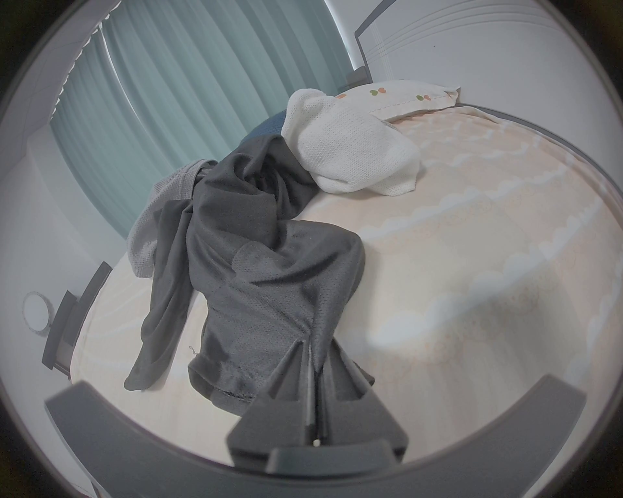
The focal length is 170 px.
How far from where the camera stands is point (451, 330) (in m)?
0.066

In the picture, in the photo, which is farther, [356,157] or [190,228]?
[190,228]

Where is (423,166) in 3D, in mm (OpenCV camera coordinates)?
(139, -102, 171)

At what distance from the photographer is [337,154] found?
15.1cm

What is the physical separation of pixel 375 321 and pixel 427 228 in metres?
0.083

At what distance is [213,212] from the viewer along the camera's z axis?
120 mm

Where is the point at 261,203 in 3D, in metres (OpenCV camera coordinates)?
(-0.044, -0.041, 0.142)

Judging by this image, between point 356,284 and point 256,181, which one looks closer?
point 356,284

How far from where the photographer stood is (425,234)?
112 millimetres

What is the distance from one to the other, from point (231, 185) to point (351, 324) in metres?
0.140

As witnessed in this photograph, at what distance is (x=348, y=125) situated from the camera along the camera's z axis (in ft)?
0.446

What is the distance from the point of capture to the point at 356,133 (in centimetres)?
13.7

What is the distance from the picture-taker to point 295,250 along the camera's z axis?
0.431 ft

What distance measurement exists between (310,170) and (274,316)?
16.1 cm

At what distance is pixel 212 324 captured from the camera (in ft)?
0.363

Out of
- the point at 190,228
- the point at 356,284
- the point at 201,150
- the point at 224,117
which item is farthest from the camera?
the point at 201,150

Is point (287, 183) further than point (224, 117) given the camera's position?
No

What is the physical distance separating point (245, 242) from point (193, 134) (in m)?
1.603

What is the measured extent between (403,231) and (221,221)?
14.5 centimetres

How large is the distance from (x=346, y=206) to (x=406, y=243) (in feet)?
0.262

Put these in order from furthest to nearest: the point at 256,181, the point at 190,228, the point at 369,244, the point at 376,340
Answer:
the point at 190,228 → the point at 256,181 → the point at 369,244 → the point at 376,340

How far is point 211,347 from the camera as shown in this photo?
0.097m

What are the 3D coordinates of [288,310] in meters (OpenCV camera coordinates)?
(-0.013, 0.036, 0.095)
